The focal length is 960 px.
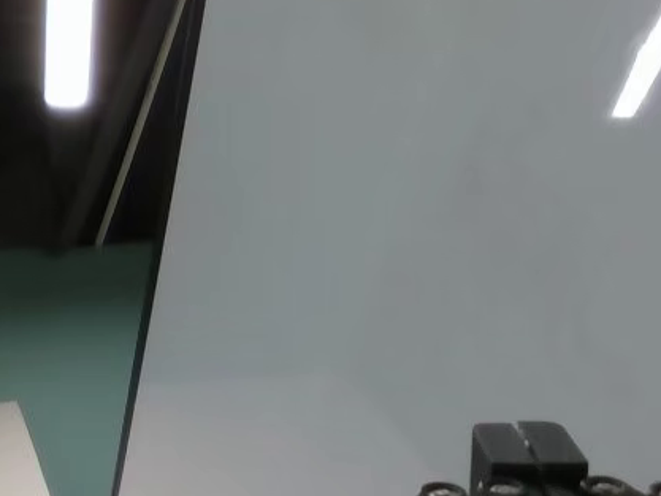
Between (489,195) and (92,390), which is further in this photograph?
(92,390)

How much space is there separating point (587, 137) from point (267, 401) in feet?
0.964

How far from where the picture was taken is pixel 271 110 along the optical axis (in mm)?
510

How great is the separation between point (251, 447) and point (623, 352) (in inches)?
12.65

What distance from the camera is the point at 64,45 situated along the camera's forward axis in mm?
1837

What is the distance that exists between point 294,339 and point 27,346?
1.653m

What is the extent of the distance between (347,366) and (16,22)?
201.7 centimetres

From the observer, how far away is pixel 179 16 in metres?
2.068

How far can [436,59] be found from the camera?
1.198ft

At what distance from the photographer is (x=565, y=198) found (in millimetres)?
303

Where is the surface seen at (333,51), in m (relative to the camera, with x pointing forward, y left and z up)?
(0.442, -0.001, 0.089)

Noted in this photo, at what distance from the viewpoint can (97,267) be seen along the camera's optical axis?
90.80 inches

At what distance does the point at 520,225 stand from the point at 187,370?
0.399 m

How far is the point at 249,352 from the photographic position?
1.830 feet

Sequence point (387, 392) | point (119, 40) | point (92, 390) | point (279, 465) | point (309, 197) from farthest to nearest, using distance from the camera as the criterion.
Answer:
point (119, 40) > point (92, 390) > point (279, 465) > point (309, 197) > point (387, 392)

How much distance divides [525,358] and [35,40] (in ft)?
7.096

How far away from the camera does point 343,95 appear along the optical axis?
434 mm

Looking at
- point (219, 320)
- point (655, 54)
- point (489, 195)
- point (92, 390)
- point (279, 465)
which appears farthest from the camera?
point (92, 390)

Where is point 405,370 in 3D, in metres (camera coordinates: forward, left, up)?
(0.396, -0.031, -0.050)

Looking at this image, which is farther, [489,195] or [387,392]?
[387,392]

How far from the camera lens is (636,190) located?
27.6 cm

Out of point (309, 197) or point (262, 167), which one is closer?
point (309, 197)

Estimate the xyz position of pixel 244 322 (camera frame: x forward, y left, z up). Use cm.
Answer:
(56.4, 5.1, -4.4)
